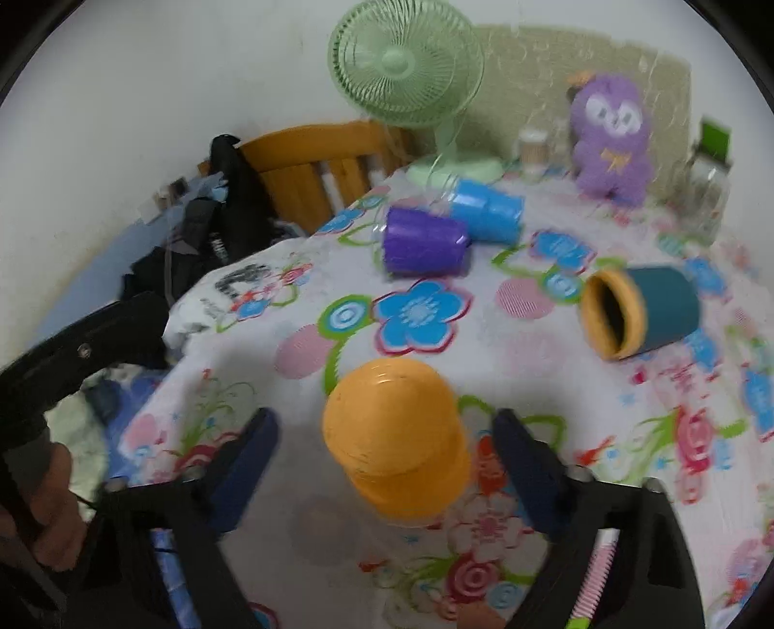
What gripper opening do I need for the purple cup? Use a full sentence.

The breadth of the purple cup is about 2.8 inches.

